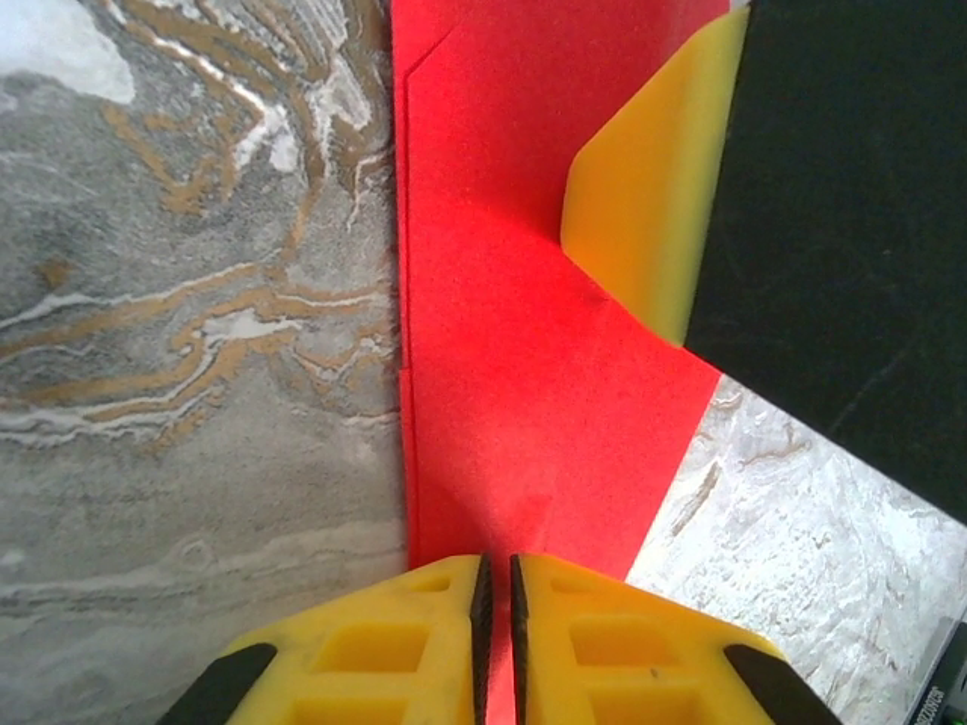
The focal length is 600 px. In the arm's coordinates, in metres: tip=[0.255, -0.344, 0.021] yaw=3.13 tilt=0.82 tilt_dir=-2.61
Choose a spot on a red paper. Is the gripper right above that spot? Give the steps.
Red paper: pixel (552, 414)
Spot straight below the gripper: (479, 577)
Gap right in the picture ≈ 0.014 m
Gap up in the picture ≈ 0.025 m
Picture right, in the arm's axes = (cos(yaw), sin(yaw)) = (cos(3.13), sin(3.13)) = (-1.000, 0.012)
Picture up, in the arm's axes = (-sin(yaw), cos(yaw)) = (-0.012, -1.000)
Move = gap right × picture right + gap up × picture up = 0.014 × (-1.000, 0.012) + 0.025 × (-0.012, -1.000) = (-0.014, -0.025) m
New position = tip + move = (0.255, -0.344) + (-0.014, -0.025) = (0.241, -0.369) m
Length of the move = √((-0.014)² + (-0.025)²) = 0.029 m
Lined up (within 0.02 m)? 0.029 ≥ 0.02, so no
